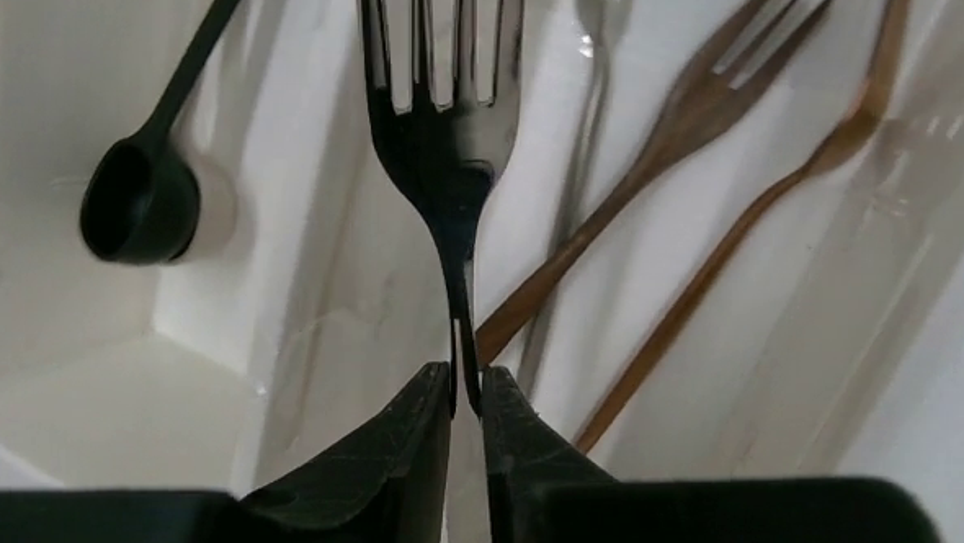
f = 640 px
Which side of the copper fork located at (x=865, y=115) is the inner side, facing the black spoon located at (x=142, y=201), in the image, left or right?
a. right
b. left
b
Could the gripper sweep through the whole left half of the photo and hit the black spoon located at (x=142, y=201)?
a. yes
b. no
a
